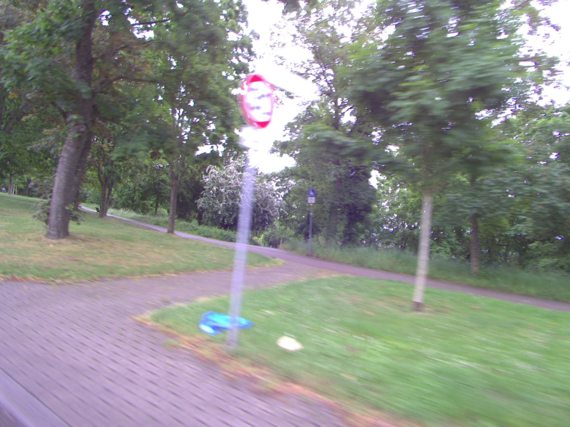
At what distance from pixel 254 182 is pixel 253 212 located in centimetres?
242

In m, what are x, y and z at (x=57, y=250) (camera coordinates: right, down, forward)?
(-5.28, 0.84, 8.51)

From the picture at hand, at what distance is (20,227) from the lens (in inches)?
482

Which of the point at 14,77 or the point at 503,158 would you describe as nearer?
the point at 503,158

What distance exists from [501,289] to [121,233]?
14826 mm

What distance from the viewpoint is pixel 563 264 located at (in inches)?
755

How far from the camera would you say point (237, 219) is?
30128 millimetres

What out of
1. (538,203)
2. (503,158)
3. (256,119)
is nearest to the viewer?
(256,119)

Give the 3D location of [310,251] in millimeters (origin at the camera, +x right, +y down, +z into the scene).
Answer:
(1275, 1846, 17496)

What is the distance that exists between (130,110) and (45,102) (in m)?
1.90

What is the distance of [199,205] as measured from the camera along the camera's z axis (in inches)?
1229

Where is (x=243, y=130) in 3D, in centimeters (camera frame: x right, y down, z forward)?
(-39, -78, 344)

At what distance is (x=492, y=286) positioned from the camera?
40.0ft

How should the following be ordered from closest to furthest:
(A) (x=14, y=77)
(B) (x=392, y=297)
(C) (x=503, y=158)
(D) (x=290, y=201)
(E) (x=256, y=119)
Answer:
(E) (x=256, y=119), (C) (x=503, y=158), (B) (x=392, y=297), (A) (x=14, y=77), (D) (x=290, y=201)

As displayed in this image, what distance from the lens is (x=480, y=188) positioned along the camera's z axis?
42.2 ft

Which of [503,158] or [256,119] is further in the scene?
[503,158]

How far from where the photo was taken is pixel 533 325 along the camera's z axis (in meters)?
6.15

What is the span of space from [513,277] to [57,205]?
14.7 meters

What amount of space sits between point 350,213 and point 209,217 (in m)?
14.1

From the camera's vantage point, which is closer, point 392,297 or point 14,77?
point 392,297

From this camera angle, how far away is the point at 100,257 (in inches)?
338

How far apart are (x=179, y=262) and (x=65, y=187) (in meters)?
3.29

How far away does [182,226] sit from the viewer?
28.4 m
